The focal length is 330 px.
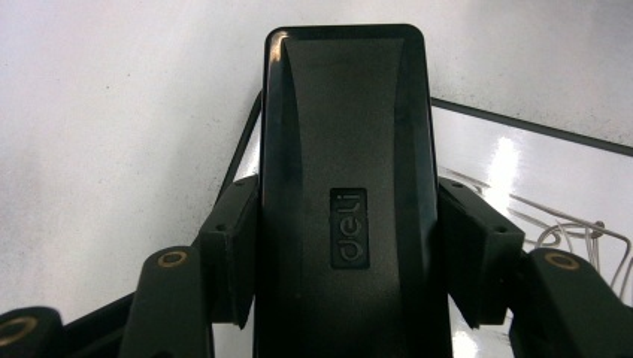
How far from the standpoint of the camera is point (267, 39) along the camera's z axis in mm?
92

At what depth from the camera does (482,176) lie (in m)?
0.116

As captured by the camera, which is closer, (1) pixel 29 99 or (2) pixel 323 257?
(2) pixel 323 257

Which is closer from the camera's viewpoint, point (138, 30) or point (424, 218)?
point (424, 218)

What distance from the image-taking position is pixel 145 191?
5.20 inches

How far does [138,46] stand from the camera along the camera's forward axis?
0.485 ft

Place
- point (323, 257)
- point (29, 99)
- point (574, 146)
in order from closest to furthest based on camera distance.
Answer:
point (323, 257)
point (574, 146)
point (29, 99)

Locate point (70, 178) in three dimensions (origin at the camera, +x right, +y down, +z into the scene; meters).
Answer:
(-0.105, 0.000, 0.137)

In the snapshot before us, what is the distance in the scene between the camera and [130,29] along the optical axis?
0.150 m

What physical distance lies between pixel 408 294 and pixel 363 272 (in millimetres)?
12

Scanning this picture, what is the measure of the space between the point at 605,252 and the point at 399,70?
0.093 m

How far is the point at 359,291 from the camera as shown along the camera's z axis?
2.96 inches

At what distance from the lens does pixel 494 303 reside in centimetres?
6.7

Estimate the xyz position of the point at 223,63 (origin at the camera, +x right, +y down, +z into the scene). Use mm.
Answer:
(-41, -51, 141)

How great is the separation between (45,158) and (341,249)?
5.57 inches

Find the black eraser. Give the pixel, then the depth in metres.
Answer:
[344, 149], 0.084 metres

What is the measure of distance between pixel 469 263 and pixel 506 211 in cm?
5.6

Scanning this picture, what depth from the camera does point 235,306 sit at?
0.067 meters
